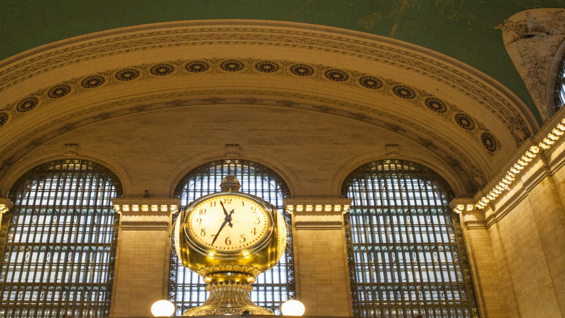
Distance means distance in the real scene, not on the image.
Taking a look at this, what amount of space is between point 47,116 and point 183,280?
6285 mm

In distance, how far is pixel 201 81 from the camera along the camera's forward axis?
17093mm

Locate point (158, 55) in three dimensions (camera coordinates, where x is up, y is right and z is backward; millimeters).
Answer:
(2765, -3301, -15529)

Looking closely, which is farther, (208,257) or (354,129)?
(354,129)

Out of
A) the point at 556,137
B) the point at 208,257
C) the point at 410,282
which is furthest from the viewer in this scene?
the point at 410,282

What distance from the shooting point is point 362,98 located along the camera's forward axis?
1736 centimetres

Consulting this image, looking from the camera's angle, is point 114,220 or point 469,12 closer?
point 469,12

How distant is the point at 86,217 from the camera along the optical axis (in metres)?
15.9

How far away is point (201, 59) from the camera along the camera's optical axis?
53.1 feet

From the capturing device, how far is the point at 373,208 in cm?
1662

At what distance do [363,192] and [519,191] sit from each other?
4.08 meters

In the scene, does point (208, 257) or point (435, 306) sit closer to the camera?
point (208, 257)

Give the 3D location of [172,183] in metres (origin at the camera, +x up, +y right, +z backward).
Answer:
(-0.67, -3.04, -16.13)

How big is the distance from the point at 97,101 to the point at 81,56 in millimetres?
2205

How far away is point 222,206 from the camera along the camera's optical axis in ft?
8.38

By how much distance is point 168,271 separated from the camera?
14849 millimetres

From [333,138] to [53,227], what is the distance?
325 inches

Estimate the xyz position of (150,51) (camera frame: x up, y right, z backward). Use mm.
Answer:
(2824, -3466, -15276)

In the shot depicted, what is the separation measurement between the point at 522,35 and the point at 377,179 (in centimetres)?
568

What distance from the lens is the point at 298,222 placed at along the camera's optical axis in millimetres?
15680

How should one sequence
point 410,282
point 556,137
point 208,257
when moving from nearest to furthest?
1. point 208,257
2. point 556,137
3. point 410,282

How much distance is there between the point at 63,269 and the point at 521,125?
11930 mm

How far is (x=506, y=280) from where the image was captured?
15.4 meters
